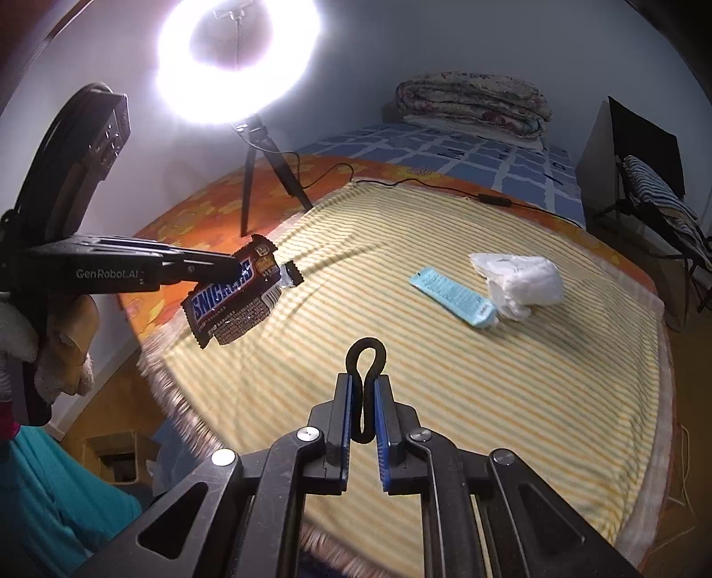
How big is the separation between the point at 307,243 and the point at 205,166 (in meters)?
0.616

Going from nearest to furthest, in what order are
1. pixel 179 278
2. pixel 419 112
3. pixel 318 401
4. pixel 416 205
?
pixel 179 278 → pixel 318 401 → pixel 416 205 → pixel 419 112

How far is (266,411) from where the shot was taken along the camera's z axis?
22.1 centimetres

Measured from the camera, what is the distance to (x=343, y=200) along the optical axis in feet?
1.504

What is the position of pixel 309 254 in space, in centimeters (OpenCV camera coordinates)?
(-6.4, -7.3, 35.6)

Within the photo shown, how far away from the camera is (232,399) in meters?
0.229

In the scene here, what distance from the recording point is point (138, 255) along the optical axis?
0.095m

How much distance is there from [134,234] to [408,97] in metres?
1.273

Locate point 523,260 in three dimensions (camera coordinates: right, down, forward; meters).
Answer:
(0.200, -0.058, 0.284)

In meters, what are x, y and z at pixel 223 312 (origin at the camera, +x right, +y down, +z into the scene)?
(-0.091, 0.002, 0.169)

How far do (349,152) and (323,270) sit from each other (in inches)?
26.15

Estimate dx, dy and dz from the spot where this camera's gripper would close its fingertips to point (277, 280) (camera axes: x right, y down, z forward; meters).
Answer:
(-0.058, -0.057, 0.057)

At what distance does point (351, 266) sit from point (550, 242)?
319mm

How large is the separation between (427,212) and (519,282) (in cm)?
21.8

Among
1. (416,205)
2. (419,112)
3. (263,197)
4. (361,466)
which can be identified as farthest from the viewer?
(419,112)

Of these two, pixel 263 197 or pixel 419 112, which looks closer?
pixel 263 197

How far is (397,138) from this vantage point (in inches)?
35.11

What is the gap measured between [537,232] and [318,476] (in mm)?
453

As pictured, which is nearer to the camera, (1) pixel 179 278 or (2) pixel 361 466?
(1) pixel 179 278

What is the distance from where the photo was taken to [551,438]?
17.8 cm

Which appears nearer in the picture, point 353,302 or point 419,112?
point 353,302

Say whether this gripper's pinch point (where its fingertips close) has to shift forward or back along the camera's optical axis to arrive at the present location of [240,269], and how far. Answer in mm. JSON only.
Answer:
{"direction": "forward", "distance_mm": 46}

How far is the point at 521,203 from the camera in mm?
465

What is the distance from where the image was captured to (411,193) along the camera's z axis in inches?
17.68

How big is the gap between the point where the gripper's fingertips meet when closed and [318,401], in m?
0.111

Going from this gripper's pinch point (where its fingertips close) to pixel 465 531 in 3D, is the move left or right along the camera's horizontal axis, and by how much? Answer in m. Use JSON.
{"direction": "right", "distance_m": 0.021}

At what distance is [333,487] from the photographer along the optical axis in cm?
6.2
